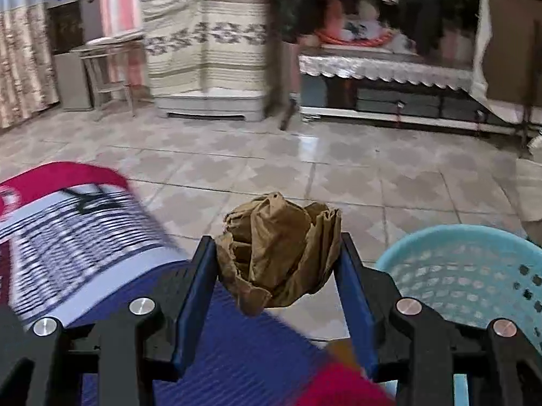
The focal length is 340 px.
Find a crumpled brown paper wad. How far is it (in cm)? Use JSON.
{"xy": [274, 245], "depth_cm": 10.9}
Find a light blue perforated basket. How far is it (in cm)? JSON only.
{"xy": [539, 294], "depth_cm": 27.1}
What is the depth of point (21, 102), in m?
2.111
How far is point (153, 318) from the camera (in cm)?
6.8
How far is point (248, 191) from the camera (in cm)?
133.2
